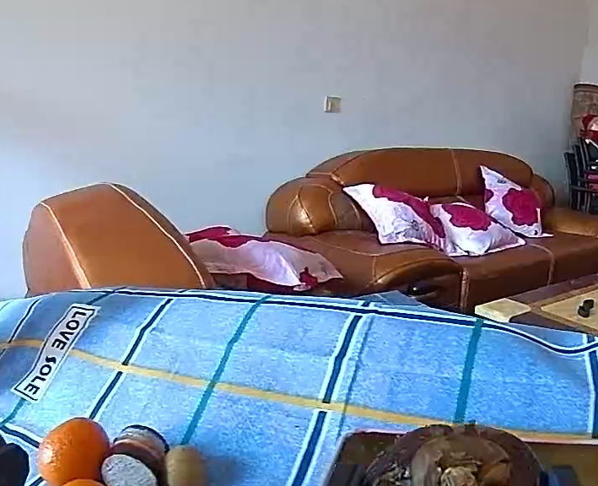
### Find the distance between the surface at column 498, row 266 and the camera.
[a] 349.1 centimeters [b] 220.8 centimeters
[b] 220.8 centimeters

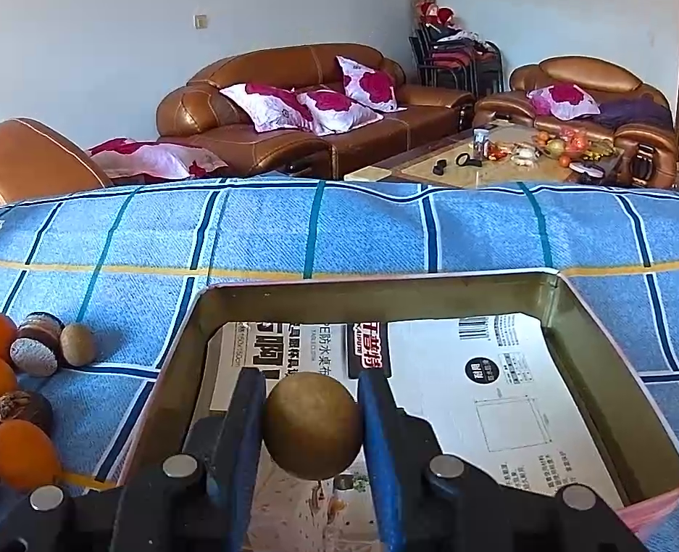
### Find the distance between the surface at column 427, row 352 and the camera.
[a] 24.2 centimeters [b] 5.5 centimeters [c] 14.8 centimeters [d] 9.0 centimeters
[a] 24.2 centimeters

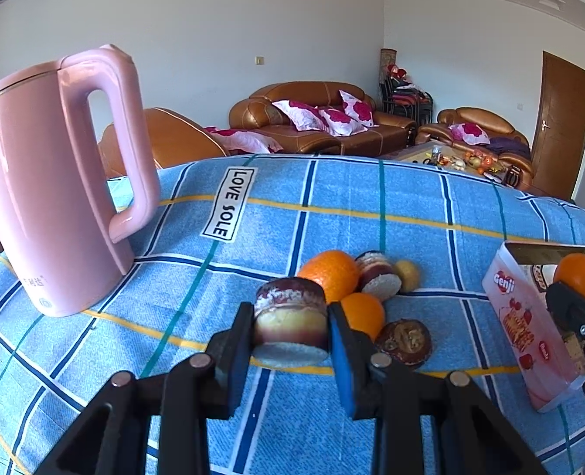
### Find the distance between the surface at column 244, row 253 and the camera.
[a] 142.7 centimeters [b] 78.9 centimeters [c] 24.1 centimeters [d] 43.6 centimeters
[c] 24.1 centimeters

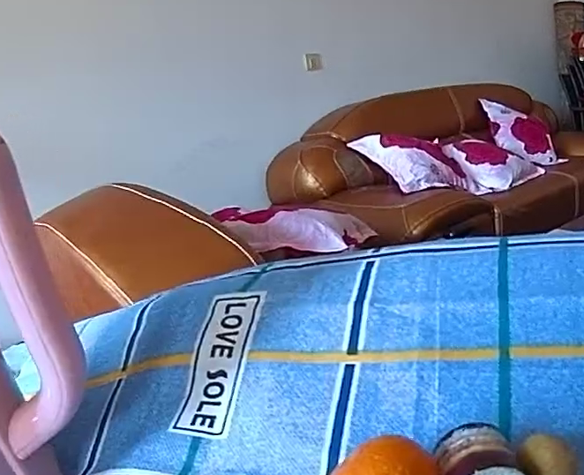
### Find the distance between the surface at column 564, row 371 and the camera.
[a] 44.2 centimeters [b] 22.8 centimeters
[b] 22.8 centimeters

